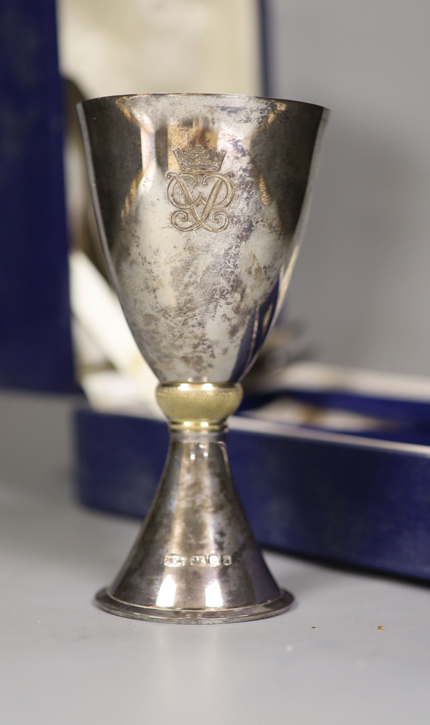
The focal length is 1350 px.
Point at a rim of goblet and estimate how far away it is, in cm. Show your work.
Position in the image: (200, 95)
Edges: (80, 101), (328, 110)
Size in the image = sqrt((328 - 80)^2 + (110 - 101)^2) = 248 px
True size ≈ 6.1 cm
Distance from the camera = focal length * true size / size in the image = 1350 * 6.1 / 248 = 33.2 cm
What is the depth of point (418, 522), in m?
0.381
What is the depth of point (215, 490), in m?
0.357
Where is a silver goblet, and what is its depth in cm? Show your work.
Position in the image: (200, 315)
Edges: (193, 620), (200, 98)
Size in the image = sqrt((200 - 193)^2 + (620 - 98)^2) = 522 px
True size ≈ 13.5 cm
Distance from the camera = focal length * true size / size in the image = 1350 * 13.5 / 522 = 34.9 cm
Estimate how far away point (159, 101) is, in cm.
33.3
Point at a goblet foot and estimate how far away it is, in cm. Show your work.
Position in the image: (196, 528)
Edges: (193, 622), (200, 385)
Size in the image = sqrt((200 - 193)^2 + (622 - 385)^2) = 237 px
True size ≈ 6.2 cm
Distance from the camera = focal length * true size / size in the image = 1350 * 6.2 / 237 = 35.3 cm
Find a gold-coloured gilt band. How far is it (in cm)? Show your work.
Position in the image: (199, 404)
Edges: (159, 406), (240, 402)
Size in the image = sqrt((240 - 159)^2 + (406 - 402)^2) = 81 px
True size ≈ 2.1 cm
Distance from the camera = focal length * true size / size in the image = 1350 * 2.1 / 81 = 35.0 cm
